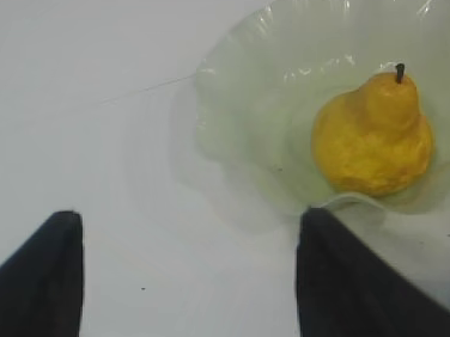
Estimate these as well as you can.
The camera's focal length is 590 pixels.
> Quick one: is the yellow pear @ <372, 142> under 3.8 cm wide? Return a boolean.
False
